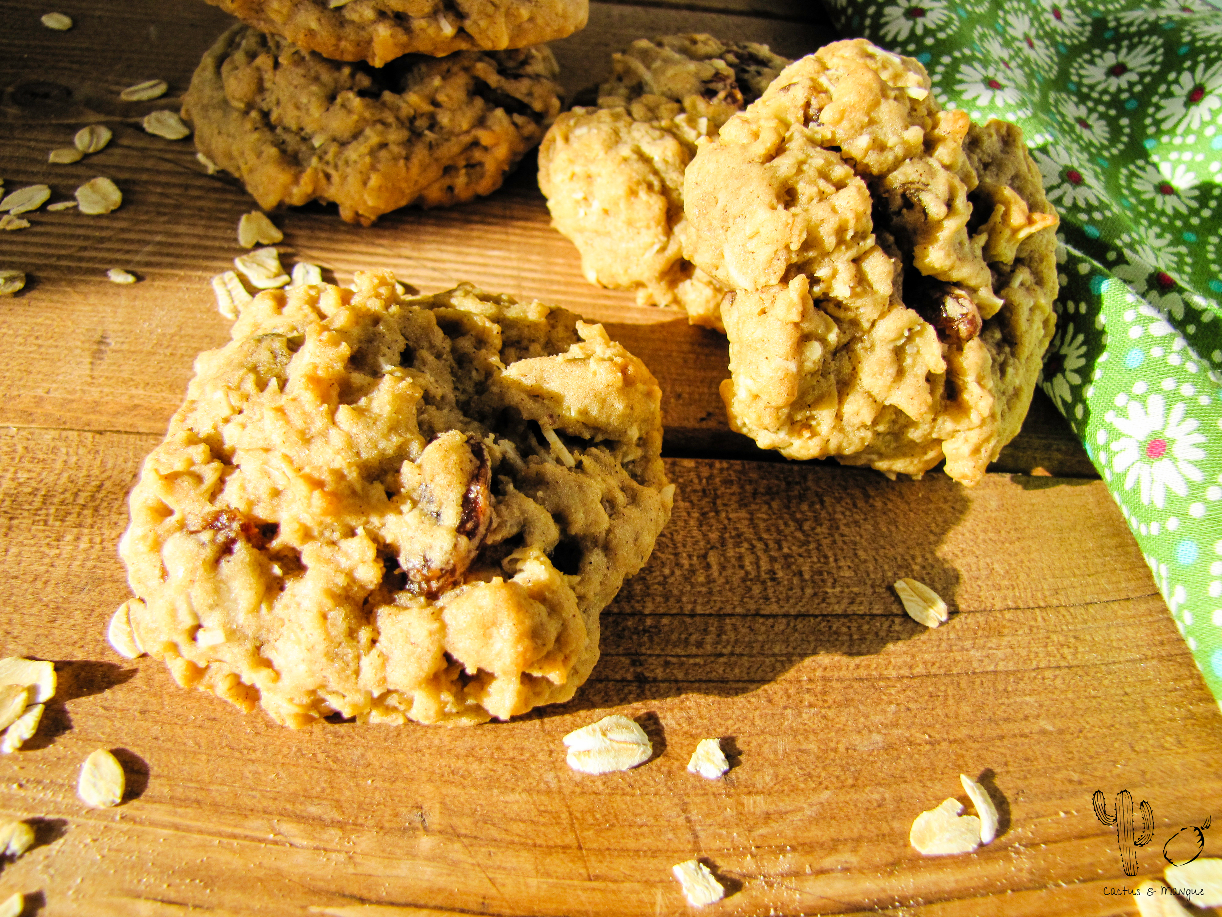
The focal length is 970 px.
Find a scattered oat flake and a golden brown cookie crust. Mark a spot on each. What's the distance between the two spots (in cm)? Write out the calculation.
Scattered oat flake: pixel (608, 746), depth ≈ 12.5 cm
Golden brown cookie crust: pixel (394, 507), depth ≈ 11.0 cm
Gap in the image plane ≈ 4.0 cm
Depth gap = 12.5 - 11.0 = 1.5 cm
Distance = √(gap in the image plane² + depth gap²) = √(4.0² + 1.5²) = 4.3 cm
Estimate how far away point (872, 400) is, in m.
0.132
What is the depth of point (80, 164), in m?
0.172
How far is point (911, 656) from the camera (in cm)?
13.9
